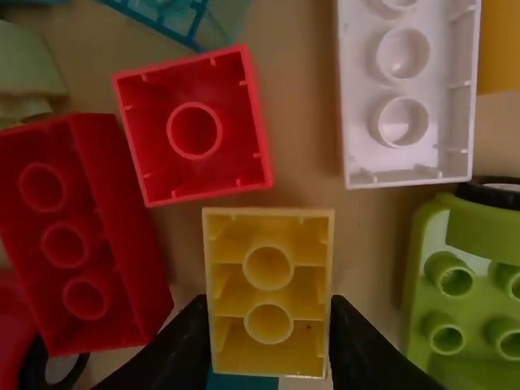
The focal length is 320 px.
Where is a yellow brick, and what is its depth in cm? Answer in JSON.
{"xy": [268, 292], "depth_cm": 8.4}
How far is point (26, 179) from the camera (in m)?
0.080
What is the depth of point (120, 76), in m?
0.071
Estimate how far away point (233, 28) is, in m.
0.088
